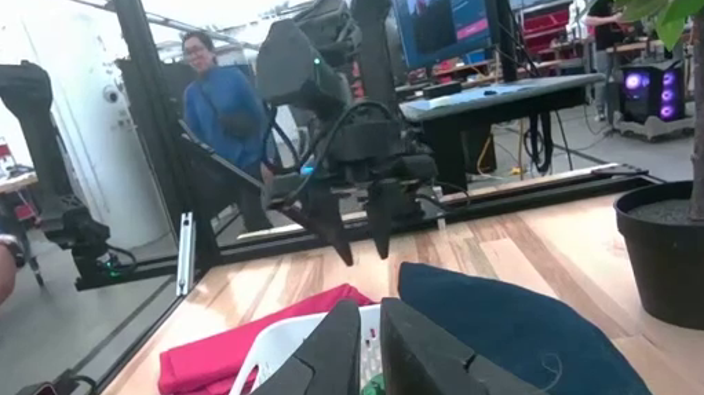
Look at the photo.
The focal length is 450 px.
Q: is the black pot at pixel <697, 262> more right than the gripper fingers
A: yes
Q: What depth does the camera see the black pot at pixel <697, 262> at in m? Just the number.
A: 0.343
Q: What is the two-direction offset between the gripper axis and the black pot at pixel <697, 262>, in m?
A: 0.277 to the right / 0.083 down
